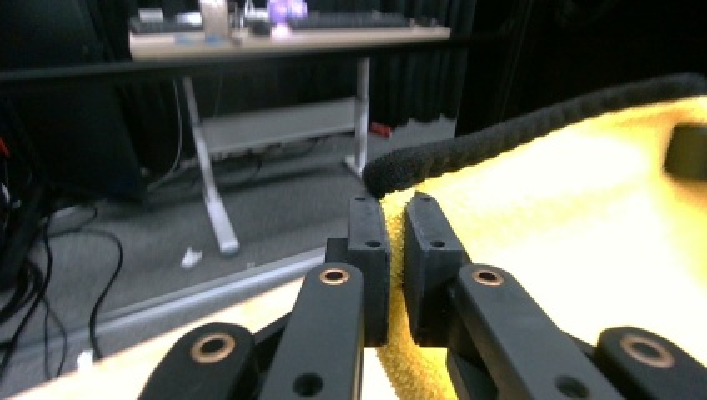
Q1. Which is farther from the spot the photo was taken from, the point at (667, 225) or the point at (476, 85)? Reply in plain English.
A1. The point at (476, 85) lies farther out.

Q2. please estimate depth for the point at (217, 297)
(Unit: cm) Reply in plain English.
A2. Maybe 116 centimeters.

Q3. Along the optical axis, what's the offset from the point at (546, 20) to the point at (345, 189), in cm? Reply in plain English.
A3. About 53 centimeters further away.

